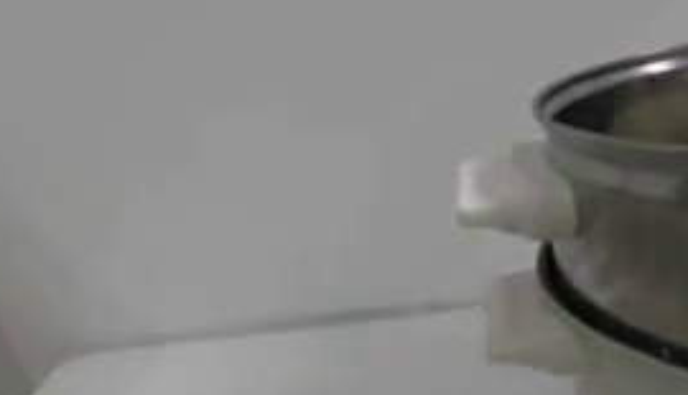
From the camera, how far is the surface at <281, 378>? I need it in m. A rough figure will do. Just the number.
0.63
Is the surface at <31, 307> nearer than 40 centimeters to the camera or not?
No.
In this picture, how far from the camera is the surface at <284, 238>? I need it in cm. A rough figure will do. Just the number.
71
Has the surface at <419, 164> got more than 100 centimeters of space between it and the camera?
No.
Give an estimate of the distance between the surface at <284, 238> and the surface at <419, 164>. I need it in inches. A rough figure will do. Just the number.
5
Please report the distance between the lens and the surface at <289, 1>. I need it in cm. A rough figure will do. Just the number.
66
